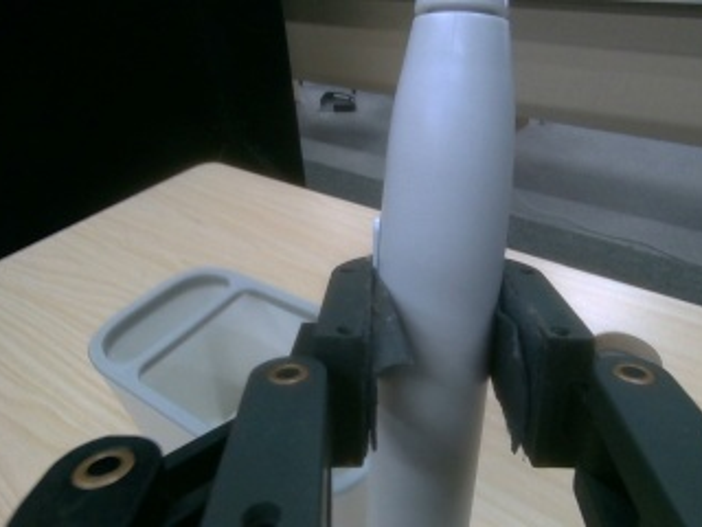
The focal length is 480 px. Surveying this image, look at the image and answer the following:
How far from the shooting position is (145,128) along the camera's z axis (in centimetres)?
95.2

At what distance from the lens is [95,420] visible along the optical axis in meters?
0.327

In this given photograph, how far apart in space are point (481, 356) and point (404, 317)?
1.7cm

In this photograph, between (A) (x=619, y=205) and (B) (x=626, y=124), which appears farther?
(A) (x=619, y=205)

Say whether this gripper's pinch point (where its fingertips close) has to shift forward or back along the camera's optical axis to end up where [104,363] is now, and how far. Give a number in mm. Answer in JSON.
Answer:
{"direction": "forward", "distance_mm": 99}

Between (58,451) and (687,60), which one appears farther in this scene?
(687,60)

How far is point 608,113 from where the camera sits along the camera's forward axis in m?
1.314

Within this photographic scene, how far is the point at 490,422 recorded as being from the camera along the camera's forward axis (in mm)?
297

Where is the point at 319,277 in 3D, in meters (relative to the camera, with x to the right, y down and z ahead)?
(-0.027, 0.013, 0.430)

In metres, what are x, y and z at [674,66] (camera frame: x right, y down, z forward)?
(0.840, -0.511, 1.167)

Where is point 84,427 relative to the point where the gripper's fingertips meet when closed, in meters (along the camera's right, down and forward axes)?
(-0.191, 0.100, 0.212)

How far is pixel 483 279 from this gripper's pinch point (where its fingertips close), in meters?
0.024

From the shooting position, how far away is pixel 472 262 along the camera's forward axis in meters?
0.087

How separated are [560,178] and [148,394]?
6.128 ft

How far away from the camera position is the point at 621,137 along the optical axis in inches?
79.67

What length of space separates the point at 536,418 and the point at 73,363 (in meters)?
0.383

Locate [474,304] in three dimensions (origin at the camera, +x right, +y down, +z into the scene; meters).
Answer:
(0.024, 0.008, 0.089)

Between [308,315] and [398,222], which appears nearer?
[398,222]

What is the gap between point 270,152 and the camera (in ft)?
4.000

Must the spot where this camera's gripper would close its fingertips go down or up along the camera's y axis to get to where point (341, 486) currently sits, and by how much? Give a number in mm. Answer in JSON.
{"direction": "down", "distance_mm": 66}

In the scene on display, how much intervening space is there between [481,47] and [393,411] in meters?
0.070

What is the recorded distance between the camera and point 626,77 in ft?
4.073

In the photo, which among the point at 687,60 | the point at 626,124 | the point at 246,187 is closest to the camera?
the point at 246,187

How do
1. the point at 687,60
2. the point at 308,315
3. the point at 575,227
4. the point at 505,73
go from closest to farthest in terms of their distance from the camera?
the point at 505,73 < the point at 308,315 < the point at 687,60 < the point at 575,227

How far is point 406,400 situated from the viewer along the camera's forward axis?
0.304 feet

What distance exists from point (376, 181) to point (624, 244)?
87.5 cm

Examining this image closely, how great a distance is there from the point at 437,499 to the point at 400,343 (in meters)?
0.037
